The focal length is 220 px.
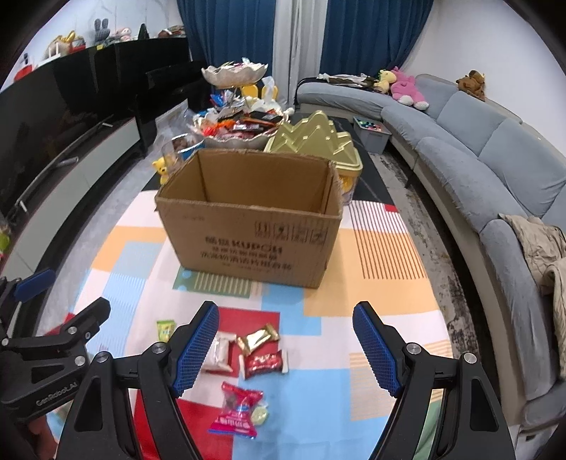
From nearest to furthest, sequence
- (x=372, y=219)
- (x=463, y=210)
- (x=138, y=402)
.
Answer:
(x=138, y=402)
(x=372, y=219)
(x=463, y=210)

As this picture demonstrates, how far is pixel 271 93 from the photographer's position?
0.68 meters

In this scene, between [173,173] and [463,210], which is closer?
[173,173]

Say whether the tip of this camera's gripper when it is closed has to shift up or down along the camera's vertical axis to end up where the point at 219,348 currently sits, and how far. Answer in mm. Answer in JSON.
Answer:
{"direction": "down", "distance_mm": 95}

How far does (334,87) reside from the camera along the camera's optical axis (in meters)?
1.51

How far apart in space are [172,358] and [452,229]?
1123 mm

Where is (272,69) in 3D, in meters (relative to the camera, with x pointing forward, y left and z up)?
(1.872, 0.152, 1.949)

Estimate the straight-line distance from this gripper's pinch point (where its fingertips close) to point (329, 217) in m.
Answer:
0.12

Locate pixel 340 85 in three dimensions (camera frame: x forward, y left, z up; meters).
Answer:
(1.569, -0.498, 1.449)

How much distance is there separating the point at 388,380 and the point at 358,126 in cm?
178.5

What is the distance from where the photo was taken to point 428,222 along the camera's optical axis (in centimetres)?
106.3

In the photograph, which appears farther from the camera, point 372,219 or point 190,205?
point 372,219

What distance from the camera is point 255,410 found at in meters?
0.21

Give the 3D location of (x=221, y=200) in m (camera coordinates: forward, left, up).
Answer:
(0.400, 0.124, 0.082)

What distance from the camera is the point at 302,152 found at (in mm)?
400

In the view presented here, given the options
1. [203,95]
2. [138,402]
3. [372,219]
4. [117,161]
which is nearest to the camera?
[138,402]

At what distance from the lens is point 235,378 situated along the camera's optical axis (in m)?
0.24

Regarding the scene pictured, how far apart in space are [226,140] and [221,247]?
0.982 feet

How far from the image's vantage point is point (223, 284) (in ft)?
1.10

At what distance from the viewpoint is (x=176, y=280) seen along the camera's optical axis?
33.2 cm

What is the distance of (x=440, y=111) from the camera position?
4.451ft

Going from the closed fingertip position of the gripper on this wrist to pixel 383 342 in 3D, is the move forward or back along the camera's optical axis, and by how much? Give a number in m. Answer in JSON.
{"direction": "back", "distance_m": 0.049}

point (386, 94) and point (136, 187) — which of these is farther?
point (386, 94)

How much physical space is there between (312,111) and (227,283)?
1.80 m

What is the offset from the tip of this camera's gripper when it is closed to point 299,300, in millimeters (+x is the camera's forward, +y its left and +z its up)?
(195, -19, -49)

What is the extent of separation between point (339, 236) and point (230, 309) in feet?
0.79

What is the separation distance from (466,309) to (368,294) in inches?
32.10
